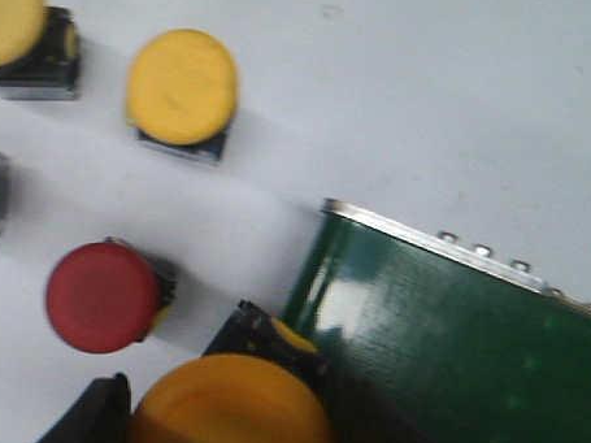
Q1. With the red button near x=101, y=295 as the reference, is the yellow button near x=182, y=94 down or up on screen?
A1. Up.

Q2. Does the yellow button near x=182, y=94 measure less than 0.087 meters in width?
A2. Yes.

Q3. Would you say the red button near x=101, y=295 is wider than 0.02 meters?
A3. Yes.

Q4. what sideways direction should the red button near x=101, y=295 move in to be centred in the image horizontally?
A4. Right.

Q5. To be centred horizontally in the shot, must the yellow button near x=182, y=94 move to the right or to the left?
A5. Right.

